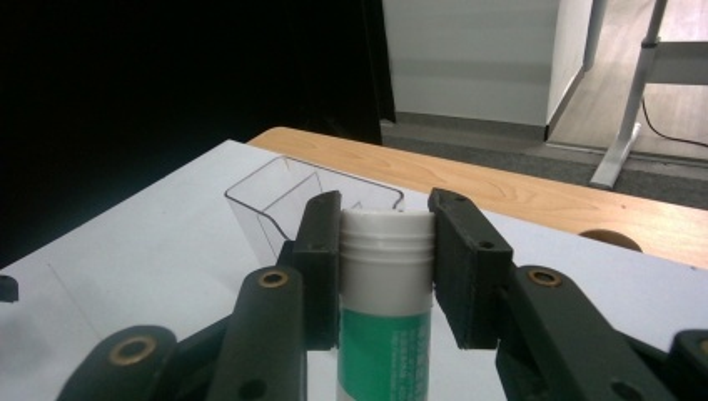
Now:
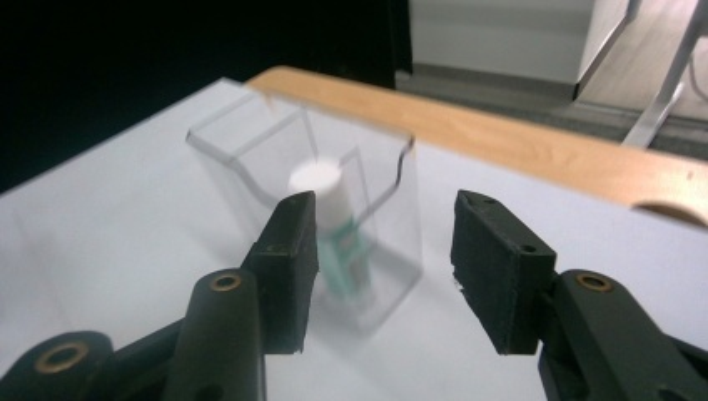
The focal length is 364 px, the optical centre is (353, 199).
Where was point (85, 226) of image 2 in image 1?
[118, 274]
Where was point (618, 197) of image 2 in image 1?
[568, 229]
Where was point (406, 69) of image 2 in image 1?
[390, 118]
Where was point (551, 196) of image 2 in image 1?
[515, 229]
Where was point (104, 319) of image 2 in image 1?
hidden
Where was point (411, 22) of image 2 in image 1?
[391, 76]
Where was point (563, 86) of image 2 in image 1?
[534, 128]
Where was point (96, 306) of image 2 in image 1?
hidden
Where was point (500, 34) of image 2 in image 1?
[473, 84]
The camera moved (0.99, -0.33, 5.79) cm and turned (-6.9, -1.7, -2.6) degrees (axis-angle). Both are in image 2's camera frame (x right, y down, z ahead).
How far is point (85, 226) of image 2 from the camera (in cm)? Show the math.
Same point in image 1: (118, 274)
Lens distortion: small
Corrected for the turn = (118, 274) rotated by (6.9, 1.7, 2.6) degrees = (134, 218)
Disparity in x = 134 - 85 = 49 px
Pixels from centre = 134 - 353 = -219 px
Depth = (focal length * move right - pixels from centre * move ahead) / disparity = (364 * 0.99 - (-219) * 5.79) / 49 = (360.36 - (-1268.01)) / 49 = 1628.37 / 49 = 33.2 cm
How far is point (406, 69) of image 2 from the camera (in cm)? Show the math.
Same point in image 1: (390, 118)
Lens distortion: small
Corrected for the turn = (390, 118) rotated by (6.9, 1.7, 2.6) degrees = (407, 72)
Disparity in y = 72 - 69 = 3 px, too small to triangulate
Depth by eye ≈ 188.3 cm
